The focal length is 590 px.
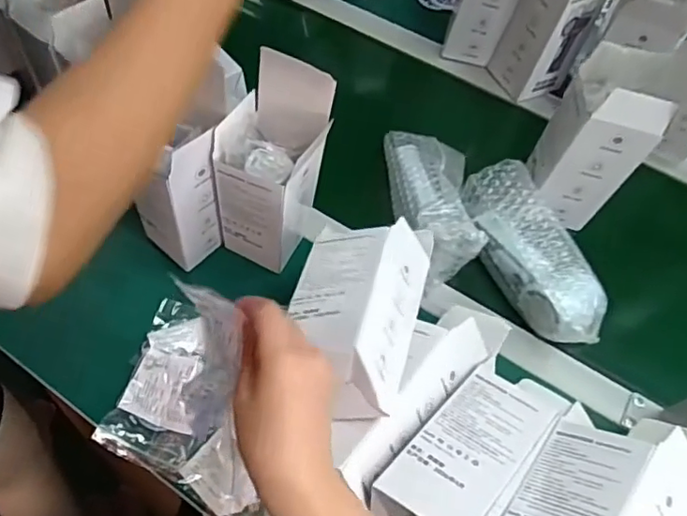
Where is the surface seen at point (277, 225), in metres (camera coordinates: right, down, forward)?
(-0.066, -0.032, 0.575)

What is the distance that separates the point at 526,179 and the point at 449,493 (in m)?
0.37

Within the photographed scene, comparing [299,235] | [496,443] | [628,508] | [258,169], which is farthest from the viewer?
[299,235]

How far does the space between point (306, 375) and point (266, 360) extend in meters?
0.03

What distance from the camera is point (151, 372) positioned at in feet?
1.86

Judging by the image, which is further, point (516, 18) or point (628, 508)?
point (516, 18)

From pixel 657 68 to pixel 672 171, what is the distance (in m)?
0.24

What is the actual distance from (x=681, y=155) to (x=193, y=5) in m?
0.68

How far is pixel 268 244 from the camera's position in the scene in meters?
0.61

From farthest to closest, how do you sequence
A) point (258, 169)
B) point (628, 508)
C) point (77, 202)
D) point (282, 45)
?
point (282, 45) > point (258, 169) > point (628, 508) > point (77, 202)

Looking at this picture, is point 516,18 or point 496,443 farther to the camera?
point 516,18

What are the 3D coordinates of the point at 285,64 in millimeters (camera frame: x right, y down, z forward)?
(-50, -163, 497)

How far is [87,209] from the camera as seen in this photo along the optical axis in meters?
0.27

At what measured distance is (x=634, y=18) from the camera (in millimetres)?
705

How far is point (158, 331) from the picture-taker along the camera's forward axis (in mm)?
590

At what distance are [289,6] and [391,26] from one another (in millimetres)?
187

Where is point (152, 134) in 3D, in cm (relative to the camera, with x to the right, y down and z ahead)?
(-10.0, -6.4, 29.7)

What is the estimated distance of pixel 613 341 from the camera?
0.97 m

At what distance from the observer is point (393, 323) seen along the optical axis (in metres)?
0.48

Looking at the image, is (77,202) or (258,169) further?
(258,169)

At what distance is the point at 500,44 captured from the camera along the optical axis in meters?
0.82

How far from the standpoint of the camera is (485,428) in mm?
487

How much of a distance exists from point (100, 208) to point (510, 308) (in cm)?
50.1
